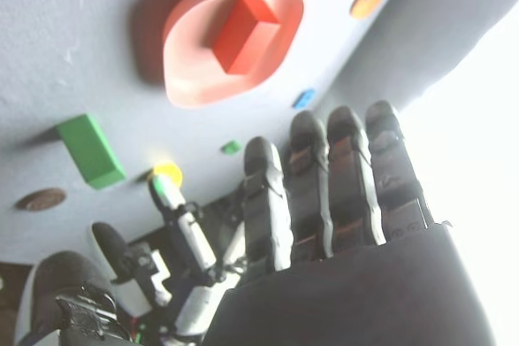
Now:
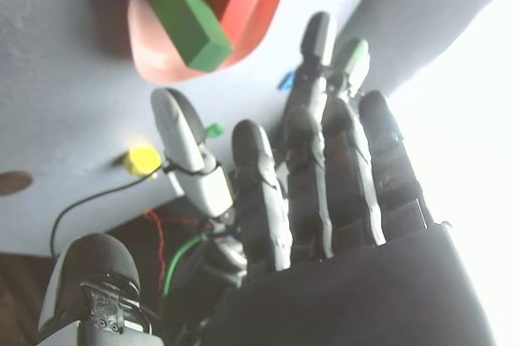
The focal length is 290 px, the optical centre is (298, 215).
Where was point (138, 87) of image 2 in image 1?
[166, 109]
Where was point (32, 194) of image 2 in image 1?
[64, 208]
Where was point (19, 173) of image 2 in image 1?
[53, 190]
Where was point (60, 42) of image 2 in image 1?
[101, 73]
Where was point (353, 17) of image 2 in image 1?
[364, 39]
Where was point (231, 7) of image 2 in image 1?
[251, 39]
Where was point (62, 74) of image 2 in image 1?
[100, 101]
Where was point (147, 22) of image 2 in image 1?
[178, 53]
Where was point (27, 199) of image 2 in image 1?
[58, 214]
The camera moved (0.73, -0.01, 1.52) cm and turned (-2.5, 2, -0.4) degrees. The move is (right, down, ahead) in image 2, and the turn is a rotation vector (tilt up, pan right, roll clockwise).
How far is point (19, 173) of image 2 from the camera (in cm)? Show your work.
In image 1: (53, 190)
Lens distortion: too large to triangulate
Estimated depth ≈ 31.5 cm
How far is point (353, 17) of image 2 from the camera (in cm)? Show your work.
In image 1: (364, 39)
Lens distortion: small
With the camera's turn undone = (364, 39) rotated by (2.5, -2, 0.4) degrees = (356, 23)
Parallax in y = 23 - 17 = 6 px, too small to triangulate
Estimated depth ≈ 40.6 cm
